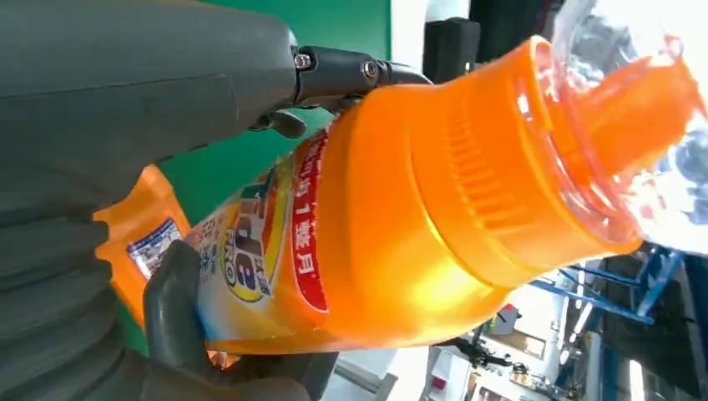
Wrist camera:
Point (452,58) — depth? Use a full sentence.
The depth of point (452,58) is 64 centimetres.
